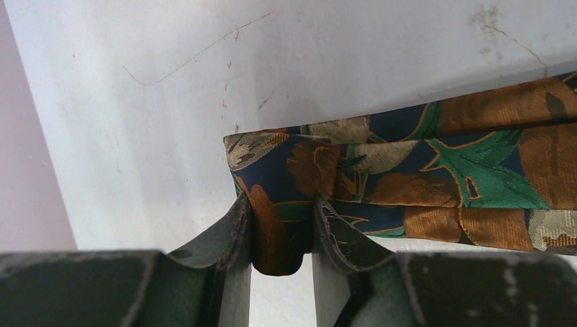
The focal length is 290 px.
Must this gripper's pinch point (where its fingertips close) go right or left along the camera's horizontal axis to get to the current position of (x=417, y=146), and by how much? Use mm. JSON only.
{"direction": "right", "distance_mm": 61}

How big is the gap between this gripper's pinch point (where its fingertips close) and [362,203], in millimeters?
42

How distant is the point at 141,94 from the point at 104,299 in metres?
0.264

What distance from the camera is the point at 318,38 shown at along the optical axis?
16.2 centimetres

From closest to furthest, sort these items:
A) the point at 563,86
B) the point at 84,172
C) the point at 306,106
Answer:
the point at 563,86
the point at 306,106
the point at 84,172

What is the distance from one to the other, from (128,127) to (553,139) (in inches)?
12.09

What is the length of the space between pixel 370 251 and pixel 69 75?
38.1cm

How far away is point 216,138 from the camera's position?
219mm

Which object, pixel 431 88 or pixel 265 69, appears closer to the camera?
pixel 431 88

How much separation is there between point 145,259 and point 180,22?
22.1 centimetres

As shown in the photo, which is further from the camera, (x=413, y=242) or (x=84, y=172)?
(x=84, y=172)

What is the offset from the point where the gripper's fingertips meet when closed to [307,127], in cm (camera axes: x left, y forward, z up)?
(-1.3, 2.2, 3.9)

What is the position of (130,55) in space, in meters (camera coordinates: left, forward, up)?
(0.141, 0.256, 0.096)

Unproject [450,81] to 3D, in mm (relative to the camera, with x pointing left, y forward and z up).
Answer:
(-73, 133, 38)

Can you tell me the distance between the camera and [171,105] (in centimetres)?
24.0

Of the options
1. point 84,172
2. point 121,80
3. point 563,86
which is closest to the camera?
point 563,86

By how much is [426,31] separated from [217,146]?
0.154 metres

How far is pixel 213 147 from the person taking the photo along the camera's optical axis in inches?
8.77

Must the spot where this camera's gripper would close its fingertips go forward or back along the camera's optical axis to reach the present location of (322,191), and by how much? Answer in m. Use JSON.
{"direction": "back", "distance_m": 0.021}

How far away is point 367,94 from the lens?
0.154 meters

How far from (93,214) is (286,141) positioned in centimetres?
35.1

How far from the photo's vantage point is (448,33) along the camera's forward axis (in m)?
0.129

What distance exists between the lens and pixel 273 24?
175 millimetres

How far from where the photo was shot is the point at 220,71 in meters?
0.204

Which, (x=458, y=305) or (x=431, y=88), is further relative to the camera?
(x=431, y=88)

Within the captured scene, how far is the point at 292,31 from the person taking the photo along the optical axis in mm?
169

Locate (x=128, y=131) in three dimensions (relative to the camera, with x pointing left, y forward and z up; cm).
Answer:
(15.6, 28.0, 3.2)
